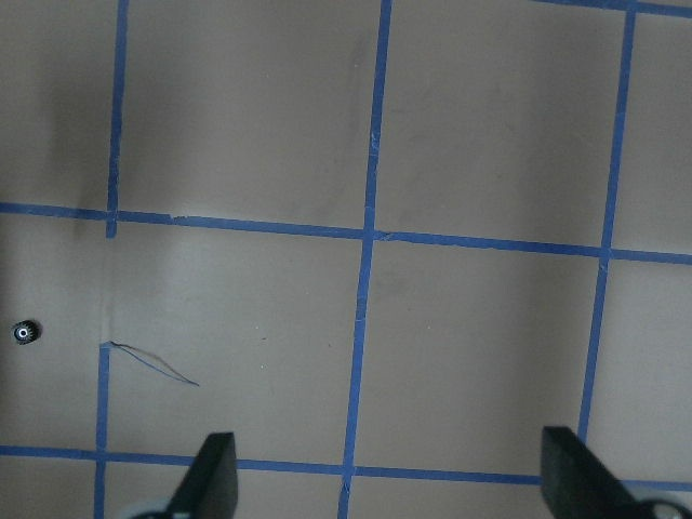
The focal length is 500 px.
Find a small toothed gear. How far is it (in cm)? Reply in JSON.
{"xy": [27, 330], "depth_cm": 47.9}
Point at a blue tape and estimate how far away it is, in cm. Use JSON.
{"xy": [121, 29], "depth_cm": 46.2}
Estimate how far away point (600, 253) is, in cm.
50.0
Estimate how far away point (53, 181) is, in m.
0.47
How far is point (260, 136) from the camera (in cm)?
47.6
